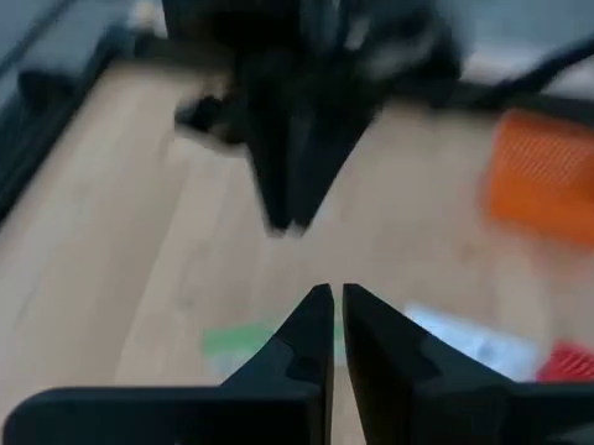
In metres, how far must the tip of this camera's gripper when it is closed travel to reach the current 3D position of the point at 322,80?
0.126

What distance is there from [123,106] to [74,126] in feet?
0.192

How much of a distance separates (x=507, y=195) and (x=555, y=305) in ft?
0.378

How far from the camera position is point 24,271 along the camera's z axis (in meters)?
0.356

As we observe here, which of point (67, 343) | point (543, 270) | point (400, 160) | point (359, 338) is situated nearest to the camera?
point (359, 338)

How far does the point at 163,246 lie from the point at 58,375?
0.134 meters

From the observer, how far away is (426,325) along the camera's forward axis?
353 millimetres

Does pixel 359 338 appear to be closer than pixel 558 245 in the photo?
Yes

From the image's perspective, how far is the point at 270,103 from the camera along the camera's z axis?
209 mm

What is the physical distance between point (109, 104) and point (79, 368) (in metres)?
0.310

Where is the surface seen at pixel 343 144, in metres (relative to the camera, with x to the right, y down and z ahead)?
(0.025, -0.043, 0.221)

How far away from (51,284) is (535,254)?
0.461 metres

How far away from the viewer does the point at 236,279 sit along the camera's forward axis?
0.366 metres

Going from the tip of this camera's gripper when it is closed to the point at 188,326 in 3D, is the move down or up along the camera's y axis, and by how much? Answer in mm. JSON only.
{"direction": "down", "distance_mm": 69}

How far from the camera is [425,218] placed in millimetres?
417

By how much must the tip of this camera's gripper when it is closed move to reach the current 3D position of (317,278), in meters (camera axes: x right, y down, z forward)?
(0.009, 0.032, 0.262)

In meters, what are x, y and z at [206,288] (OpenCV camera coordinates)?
(-0.082, 0.059, 0.359)

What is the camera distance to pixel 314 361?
64 millimetres

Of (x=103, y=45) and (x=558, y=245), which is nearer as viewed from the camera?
(x=558, y=245)

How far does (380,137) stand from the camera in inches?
18.82

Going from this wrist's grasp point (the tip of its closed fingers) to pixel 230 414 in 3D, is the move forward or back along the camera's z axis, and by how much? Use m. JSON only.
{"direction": "back", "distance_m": 0.074}

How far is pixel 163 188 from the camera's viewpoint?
0.417 m

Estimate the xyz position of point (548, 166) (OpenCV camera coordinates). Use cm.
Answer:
(27.6, -6.2, 43.7)

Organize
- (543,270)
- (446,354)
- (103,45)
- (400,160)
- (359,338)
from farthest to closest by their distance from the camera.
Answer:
(103,45) → (400,160) → (543,270) → (359,338) → (446,354)

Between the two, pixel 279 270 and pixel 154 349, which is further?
pixel 279 270

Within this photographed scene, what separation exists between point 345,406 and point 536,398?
1.005ft

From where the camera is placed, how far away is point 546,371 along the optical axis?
1.098 feet
